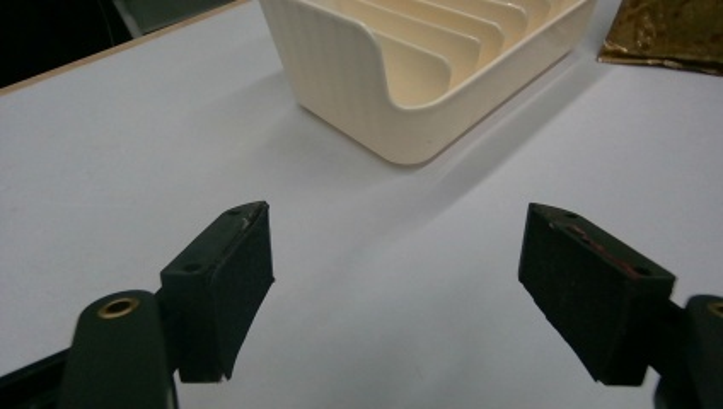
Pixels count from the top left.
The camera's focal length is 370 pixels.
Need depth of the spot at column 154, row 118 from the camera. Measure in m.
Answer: 0.295 metres.
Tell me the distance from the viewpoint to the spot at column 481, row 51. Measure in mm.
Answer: 224 millimetres.
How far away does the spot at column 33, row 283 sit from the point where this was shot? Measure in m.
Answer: 0.200 metres.
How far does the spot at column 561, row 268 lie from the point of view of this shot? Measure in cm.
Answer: 8.4 centimetres.
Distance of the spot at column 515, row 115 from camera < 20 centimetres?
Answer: No.
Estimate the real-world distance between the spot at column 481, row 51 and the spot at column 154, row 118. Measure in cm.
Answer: 25.0 centimetres.
